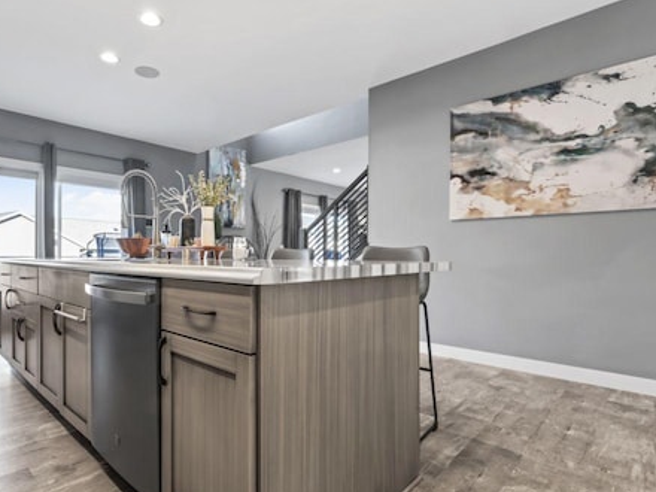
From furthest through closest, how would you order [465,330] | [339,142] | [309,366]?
[339,142] > [465,330] > [309,366]

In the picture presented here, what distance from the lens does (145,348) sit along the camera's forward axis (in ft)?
3.96

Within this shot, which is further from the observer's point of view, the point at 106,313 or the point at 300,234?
the point at 300,234

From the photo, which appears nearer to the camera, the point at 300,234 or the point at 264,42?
the point at 264,42

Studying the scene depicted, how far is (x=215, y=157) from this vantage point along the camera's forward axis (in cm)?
685

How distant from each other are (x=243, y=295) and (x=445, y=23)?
3.10 meters

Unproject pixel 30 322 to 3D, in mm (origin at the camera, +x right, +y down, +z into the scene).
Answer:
(-1793, 462, 2153)

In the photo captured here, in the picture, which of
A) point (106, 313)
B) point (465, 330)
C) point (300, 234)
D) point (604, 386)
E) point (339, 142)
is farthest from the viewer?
point (300, 234)

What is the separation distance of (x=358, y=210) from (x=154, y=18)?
10.9ft

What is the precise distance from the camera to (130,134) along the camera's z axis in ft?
18.2

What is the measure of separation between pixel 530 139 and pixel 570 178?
0.43 m

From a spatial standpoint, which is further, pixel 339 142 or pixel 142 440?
pixel 339 142

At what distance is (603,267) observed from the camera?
3.15 m

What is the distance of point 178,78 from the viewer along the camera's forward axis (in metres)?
3.89

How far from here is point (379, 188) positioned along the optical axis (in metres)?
4.33

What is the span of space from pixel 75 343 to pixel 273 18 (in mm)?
2645

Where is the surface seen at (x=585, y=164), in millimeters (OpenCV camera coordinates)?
(1833, -585, 3190)

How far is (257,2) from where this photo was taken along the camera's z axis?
2.80 metres

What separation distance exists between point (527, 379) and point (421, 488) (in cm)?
196

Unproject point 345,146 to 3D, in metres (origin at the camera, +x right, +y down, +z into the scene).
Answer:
(0.22, -1.56, 6.40)

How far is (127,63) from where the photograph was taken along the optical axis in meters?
3.51

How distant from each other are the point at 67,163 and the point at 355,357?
5445 millimetres

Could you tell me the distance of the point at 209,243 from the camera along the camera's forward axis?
1904mm
